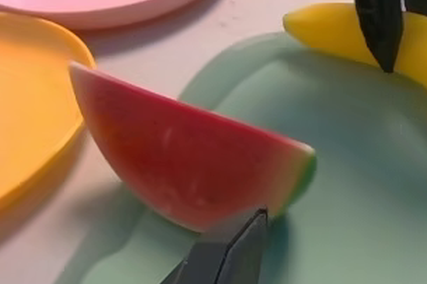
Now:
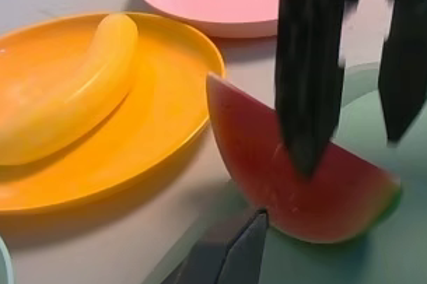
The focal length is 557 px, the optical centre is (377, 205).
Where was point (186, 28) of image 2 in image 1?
[42, 23]
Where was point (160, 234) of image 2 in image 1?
[47, 256]
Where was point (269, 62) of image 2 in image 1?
[150, 48]
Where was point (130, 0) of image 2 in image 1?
out of view
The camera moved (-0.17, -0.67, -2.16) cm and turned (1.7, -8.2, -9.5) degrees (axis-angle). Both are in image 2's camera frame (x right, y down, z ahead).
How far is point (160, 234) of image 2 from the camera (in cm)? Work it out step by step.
Same point in image 1: (47, 256)
Lens distortion: small
Corrected for the turn = (47, 256) rotated by (-1.7, 8.2, 9.5) degrees = (141, 223)
Shift in x = 141 − 160 = -19 px
Pixels from centre = 141 − 377 = -236 px
Depth = (focal length × move right − pixels from centre × move ahead) ÷ shift = (557 × (-0.17) − (-236) × (-2.16)) ÷ (-19) = (-94.69 − 509.76) ÷ (-19) = -604.45 ÷ (-19) = 31.8 cm
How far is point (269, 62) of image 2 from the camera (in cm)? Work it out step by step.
Same point in image 1: (150, 48)
Lens distortion: small
Corrected for the turn = (150, 48) rotated by (-1.7, 8.2, 9.5) degrees = (265, 45)
Shift in y = 45 − 62 = -17 px
Pixels from centre = 45 − 205 = -160 px
Depth = (focal length × move down − pixels from centre × move ahead) ÷ shift = (557 × (-0.67) − (-160) × (-2.16)) ÷ (-17) = (-373.19 − 345.6) ÷ (-17) = -718.79 ÷ (-17) = 42.3 cm
